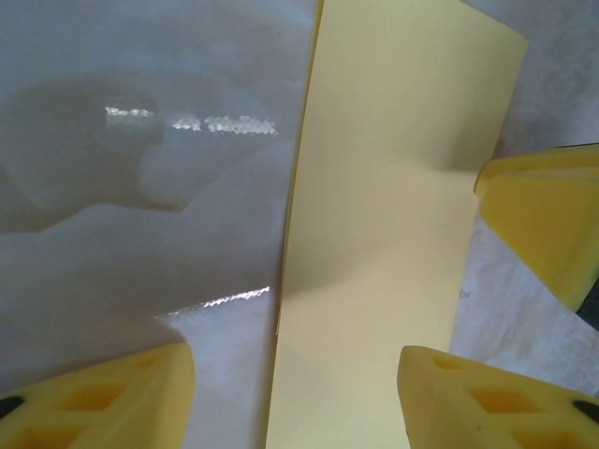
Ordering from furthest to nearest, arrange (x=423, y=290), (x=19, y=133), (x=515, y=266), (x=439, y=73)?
(x=515, y=266) → (x=423, y=290) → (x=439, y=73) → (x=19, y=133)

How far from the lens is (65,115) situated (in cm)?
6.4

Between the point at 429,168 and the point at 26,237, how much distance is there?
0.376 ft

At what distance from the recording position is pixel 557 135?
0.177m

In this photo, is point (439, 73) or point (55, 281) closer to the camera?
point (55, 281)

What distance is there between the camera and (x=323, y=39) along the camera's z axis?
0.088 m

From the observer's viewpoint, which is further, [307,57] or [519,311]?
[519,311]

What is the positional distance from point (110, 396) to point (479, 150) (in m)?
0.142

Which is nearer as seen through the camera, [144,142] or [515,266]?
[144,142]

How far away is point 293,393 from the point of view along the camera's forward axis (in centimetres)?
12.1

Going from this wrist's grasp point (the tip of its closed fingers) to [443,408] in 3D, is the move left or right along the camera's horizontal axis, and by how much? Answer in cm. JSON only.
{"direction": "right", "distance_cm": 2.7}

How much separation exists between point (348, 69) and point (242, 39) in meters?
0.031

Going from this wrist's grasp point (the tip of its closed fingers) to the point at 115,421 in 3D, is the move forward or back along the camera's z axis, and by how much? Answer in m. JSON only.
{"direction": "back", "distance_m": 0.037}

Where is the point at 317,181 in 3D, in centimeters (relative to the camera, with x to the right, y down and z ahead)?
(0.7, -1.3, 10.0)

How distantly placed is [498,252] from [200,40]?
16.5 cm

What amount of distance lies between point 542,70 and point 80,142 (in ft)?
0.564

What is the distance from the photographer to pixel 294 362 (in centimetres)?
11.6

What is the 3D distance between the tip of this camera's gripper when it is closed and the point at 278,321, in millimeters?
16

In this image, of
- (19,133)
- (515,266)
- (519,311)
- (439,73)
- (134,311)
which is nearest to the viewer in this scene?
(19,133)

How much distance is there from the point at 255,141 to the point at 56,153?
40 millimetres

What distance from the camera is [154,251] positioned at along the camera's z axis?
0.263 feet

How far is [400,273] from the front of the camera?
0.442ft

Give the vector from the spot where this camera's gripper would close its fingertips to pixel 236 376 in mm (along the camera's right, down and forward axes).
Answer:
(-17, 8, 11)

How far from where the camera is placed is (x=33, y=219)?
2.58 inches

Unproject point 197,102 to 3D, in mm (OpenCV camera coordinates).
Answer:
(-20, -26, 76)

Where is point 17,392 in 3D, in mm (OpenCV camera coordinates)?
(-49, 30, 65)

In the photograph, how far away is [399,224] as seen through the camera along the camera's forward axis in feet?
0.412
